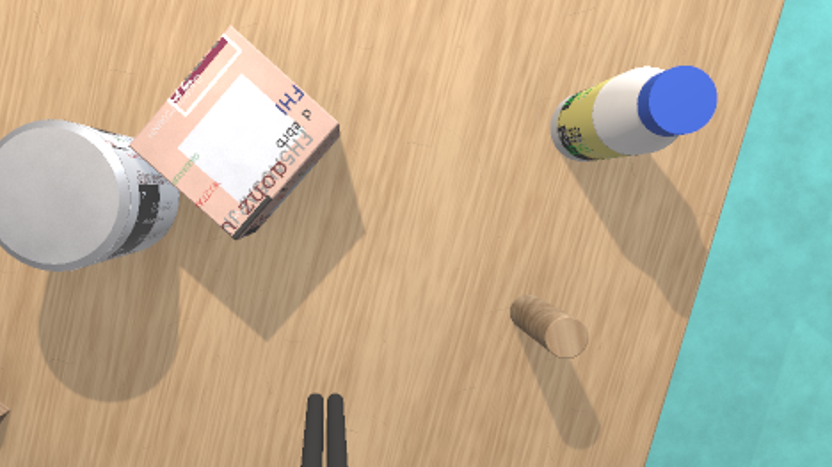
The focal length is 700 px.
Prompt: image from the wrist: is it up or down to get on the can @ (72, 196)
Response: up

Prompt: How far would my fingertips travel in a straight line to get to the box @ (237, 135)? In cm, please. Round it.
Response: 24

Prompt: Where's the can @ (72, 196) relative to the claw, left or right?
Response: left

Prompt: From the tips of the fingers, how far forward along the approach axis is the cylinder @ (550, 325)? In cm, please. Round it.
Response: 22

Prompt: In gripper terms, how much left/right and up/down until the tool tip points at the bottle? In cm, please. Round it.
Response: right: 14, then up: 8

